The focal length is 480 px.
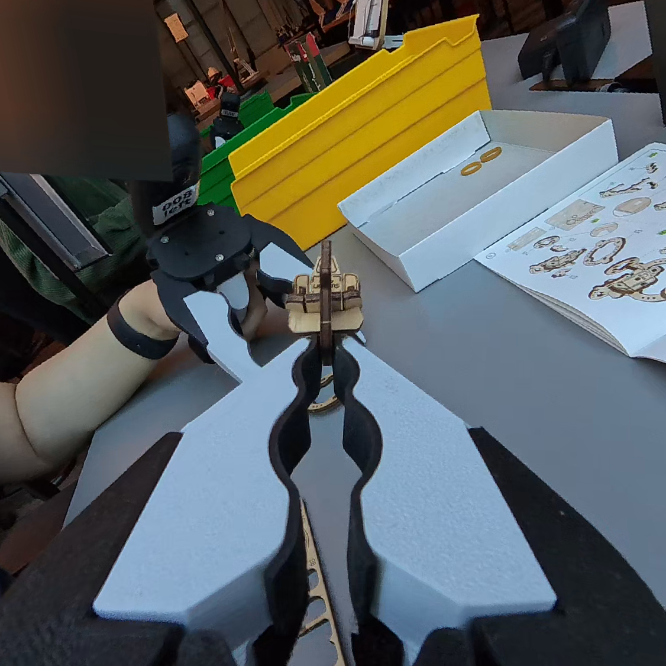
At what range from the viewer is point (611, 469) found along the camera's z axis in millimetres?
181

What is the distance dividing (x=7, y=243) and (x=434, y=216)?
32.06 inches

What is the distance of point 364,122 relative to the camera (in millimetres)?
492

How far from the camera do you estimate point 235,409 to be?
10.1 centimetres

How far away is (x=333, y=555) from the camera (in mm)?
214

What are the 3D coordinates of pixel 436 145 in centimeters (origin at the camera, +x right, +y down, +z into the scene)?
(10.4, -18.3, 49.6)

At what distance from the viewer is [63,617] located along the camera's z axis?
0.196 ft

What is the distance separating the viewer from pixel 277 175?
49.7cm

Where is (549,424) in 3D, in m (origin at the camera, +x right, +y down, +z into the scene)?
(0.098, 0.042, 0.211)

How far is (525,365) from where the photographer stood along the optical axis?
247 millimetres

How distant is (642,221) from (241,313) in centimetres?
27.1

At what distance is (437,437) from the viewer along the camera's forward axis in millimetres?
92

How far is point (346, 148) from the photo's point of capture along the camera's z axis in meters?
0.500

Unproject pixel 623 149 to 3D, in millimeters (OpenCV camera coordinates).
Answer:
(212, -131, 363)
